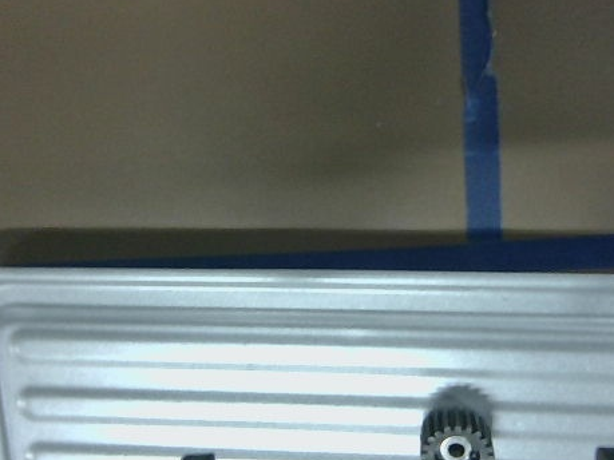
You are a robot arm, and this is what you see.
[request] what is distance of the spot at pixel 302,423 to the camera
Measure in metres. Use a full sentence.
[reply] The range from the camera to the spot at pixel 302,423 is 0.195 metres.
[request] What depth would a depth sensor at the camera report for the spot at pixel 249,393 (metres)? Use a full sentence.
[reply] The estimated depth of the spot at pixel 249,393 from the camera is 0.196 metres.
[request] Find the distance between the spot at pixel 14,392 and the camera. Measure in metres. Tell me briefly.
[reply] The depth of the spot at pixel 14,392 is 0.211 metres.
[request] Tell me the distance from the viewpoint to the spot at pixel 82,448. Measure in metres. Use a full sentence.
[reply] The spot at pixel 82,448 appears at a camera distance of 0.210 metres.
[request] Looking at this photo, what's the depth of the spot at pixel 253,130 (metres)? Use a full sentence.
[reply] In this image, the depth of the spot at pixel 253,130 is roughly 0.183 metres.
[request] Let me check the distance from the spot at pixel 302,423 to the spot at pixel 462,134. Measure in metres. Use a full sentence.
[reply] The real-world distance between the spot at pixel 302,423 and the spot at pixel 462,134 is approximately 0.101 metres.
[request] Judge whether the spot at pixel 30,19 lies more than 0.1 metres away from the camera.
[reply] Yes
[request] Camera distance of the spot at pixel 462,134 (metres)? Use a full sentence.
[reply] From the viewpoint of this photo, the spot at pixel 462,134 is 0.172 metres away.
